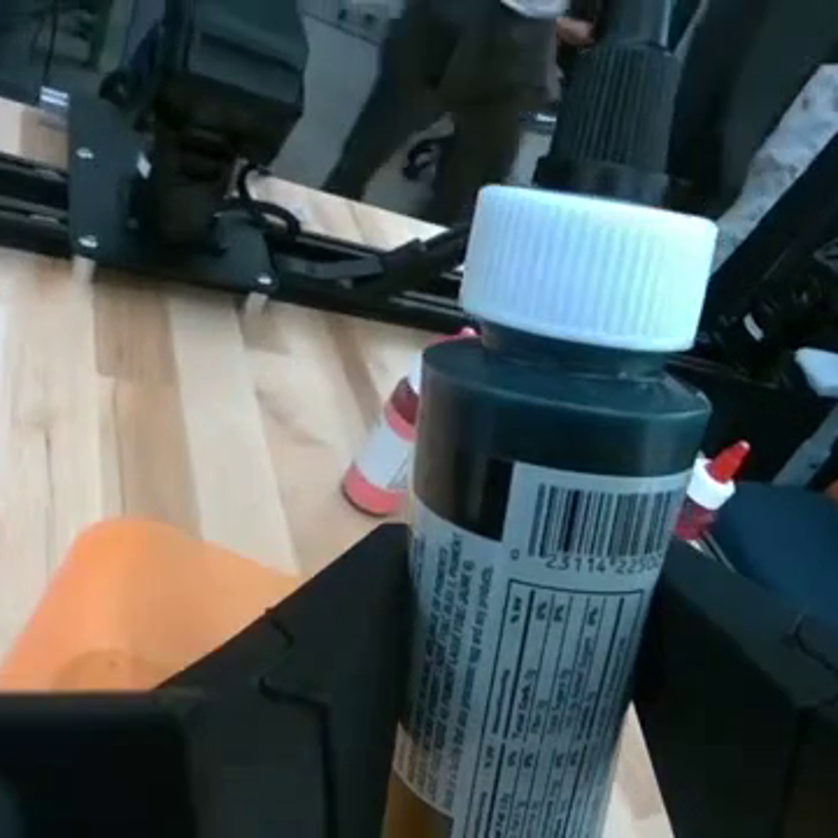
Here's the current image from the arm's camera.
Viewed upside down, would the white cap at (x=587, y=266) look lower in the photo than the dark food coloring bottle at (x=562, y=427)?

yes

Facing the same way as the lens, would the white cap at (x=587, y=266) be off to your right or left?

right

Starting from the middle of the photo, should the arm slide right or left to avoid the dark food coloring bottle at (x=562, y=427)?

left

